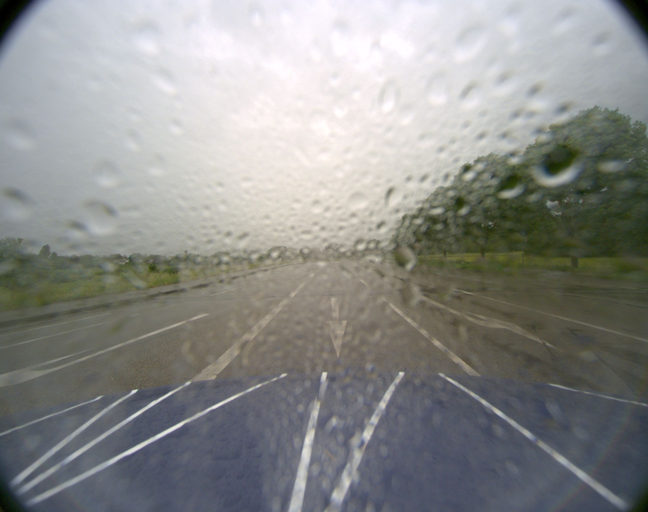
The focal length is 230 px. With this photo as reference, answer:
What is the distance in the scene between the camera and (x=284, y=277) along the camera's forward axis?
18.1 meters

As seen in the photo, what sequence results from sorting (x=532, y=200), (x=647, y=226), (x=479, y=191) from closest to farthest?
(x=532, y=200), (x=479, y=191), (x=647, y=226)

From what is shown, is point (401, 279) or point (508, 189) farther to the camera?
point (508, 189)

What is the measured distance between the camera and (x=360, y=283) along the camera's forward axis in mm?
12974

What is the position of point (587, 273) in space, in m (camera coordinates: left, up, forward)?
(-16.71, -0.96, 14.50)

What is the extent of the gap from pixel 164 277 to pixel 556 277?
2434 cm

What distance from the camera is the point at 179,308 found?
8392 mm

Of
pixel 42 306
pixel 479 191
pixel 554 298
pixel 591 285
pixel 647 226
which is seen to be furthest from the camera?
pixel 647 226

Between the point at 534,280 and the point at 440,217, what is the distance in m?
15.9

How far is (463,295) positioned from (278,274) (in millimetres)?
16821

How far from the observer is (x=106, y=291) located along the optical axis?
11.8 m

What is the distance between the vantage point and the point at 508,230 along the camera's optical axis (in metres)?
22.5

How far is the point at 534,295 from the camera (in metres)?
8.38

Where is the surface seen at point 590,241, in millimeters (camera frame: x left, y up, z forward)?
(-48535, 3101, 41683)

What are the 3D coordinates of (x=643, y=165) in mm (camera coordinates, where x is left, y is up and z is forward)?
(-17801, 5215, 12715)

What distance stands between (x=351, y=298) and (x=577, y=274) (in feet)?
47.5

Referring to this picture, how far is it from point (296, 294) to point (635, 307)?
34.8 feet

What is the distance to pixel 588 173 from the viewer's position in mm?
13659

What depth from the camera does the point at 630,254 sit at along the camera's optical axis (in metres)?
36.0

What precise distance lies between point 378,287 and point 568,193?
1561 cm

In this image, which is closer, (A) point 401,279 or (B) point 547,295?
(B) point 547,295

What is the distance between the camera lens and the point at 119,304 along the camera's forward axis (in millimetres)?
9498

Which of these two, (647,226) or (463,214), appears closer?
(463,214)
